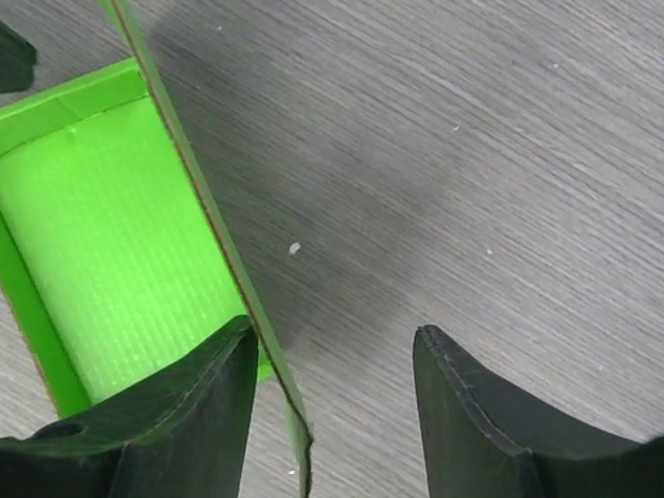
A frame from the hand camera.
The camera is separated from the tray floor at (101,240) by 9.1 inches.
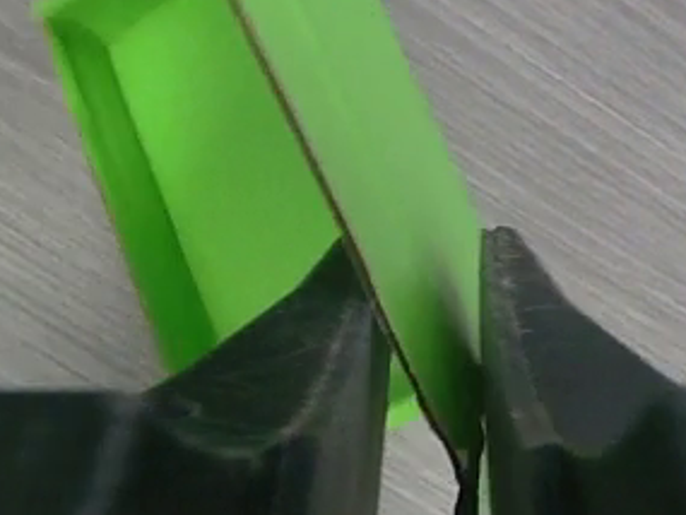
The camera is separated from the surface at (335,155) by 4.6 inches.
